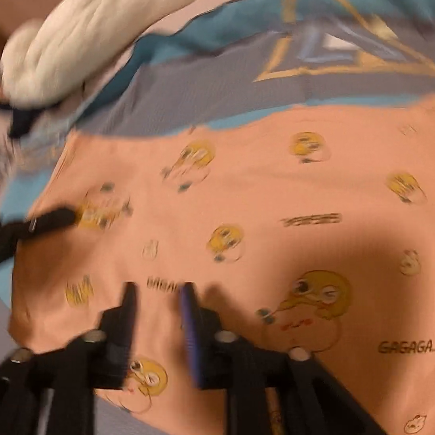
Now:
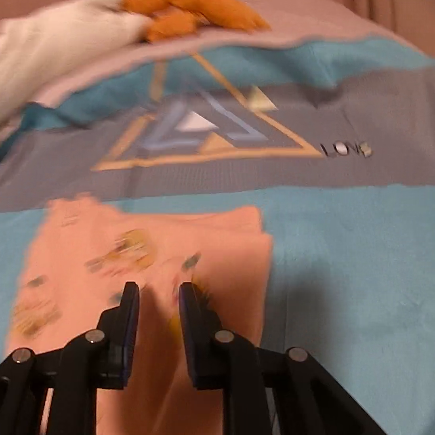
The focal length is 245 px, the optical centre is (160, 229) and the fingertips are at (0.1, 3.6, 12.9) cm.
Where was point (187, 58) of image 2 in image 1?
out of view
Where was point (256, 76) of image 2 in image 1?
[373, 5]
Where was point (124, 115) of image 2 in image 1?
[258, 39]
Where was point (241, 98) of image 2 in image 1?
[365, 24]
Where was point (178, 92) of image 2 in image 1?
[309, 17]
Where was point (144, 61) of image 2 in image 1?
out of view
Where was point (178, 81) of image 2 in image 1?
[308, 6]
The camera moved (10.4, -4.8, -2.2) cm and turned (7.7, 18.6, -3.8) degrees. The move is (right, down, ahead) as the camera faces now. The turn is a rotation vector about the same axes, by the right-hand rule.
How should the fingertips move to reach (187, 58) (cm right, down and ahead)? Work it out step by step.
Match in image 1: out of view, so can't triangulate
Depth by eye ≈ 22.3 cm
Right of the camera ≈ 3.1 cm
Down from the camera ≈ -19.1 cm
From the fingertips = (right, down, depth) − fingertips = (3.1, -19.1, 22.3) − (0.1, 3.6, 12.9) = (3.0, -22.7, 9.4) cm
Between the fingers? no
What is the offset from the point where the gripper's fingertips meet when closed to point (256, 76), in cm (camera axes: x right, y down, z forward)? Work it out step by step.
Match in image 1: (373, 5)
Lens distortion: too large to triangulate
Depth by eye ≈ 21.7 cm
Right of the camera ≈ 10.7 cm
Down from the camera ≈ -17.1 cm
From the fingertips = (right, down, depth) − fingertips = (10.7, -17.1, 21.7) − (0.1, 3.6, 12.9) = (10.6, -20.7, 8.8) cm
Between the fingers? no
